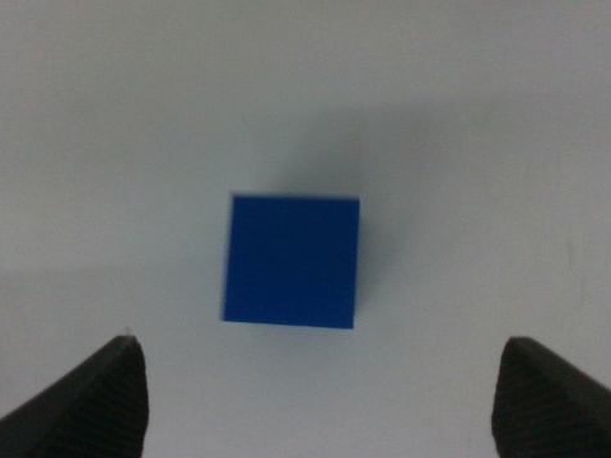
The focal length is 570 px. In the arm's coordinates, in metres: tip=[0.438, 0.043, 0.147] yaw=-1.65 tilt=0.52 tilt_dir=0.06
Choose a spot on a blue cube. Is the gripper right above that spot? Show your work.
Blue cube: pixel (294, 233)
Going straight down, the gripper lands at: (326, 354)
Gap right in the picture ≈ -0.011 m
Gap up in the picture ≈ 0.047 m
Picture right, in the arm's axes = (cos(yaw), sin(yaw)) = (cos(-1.65), sin(-1.65)) = (-0.079, -0.997)
Picture up, in the arm's axes = (-sin(yaw), cos(yaw)) = (0.997, -0.079)
Move = gap right * picture right + gap up * picture up = -0.011 * (-0.079, -0.997) + 0.047 * (0.997, -0.079) = (0.048, 0.007) m
New position = tip + move = (0.438, 0.043) + (0.048, 0.007) = (0.486, 0.050) m
Distance to move = sqrt(0.048^2 + 0.007^2) = 0.049 m
Lined up (within 0.02 m)? 0.049 >= 0.02, so no
